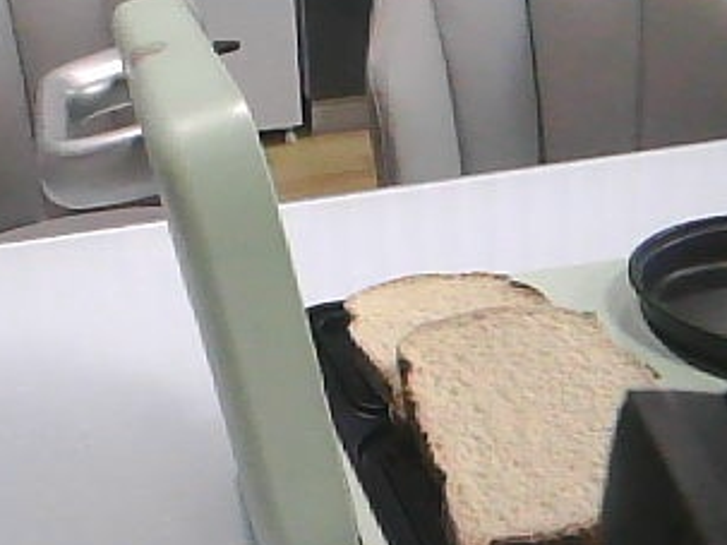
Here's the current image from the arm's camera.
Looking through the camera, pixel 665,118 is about one hundred forty-four centimetres away.
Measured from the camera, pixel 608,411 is forty-eight centimetres away.
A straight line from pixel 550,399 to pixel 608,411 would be two centimetres long.
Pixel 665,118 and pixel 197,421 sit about ninety-six centimetres from each other.
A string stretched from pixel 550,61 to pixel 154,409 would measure ninety-four centimetres.
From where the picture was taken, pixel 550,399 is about forty-nine centimetres away.
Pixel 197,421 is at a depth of sixty-four centimetres.
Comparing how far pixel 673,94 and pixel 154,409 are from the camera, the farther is pixel 673,94.
